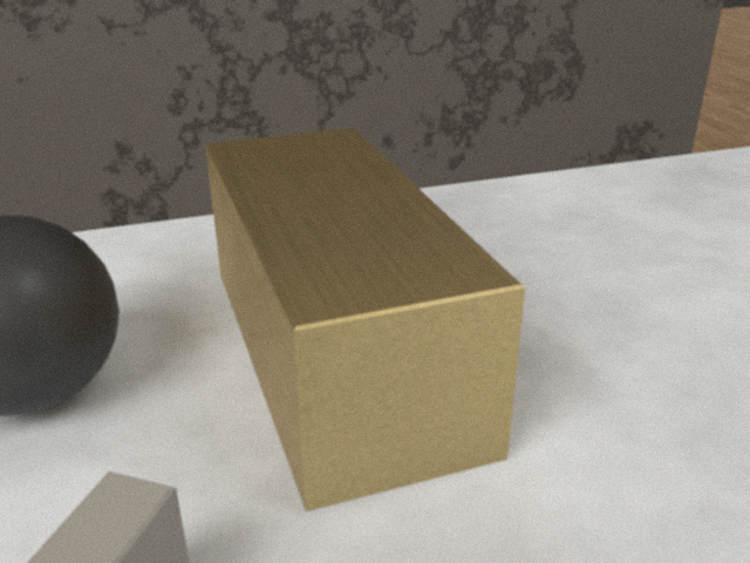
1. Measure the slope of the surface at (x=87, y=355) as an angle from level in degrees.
78
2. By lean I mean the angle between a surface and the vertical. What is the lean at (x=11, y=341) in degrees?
13
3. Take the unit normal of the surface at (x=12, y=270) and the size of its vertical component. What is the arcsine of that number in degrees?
53
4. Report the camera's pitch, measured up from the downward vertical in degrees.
61
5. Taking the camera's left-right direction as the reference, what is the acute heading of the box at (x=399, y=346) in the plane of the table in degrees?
71
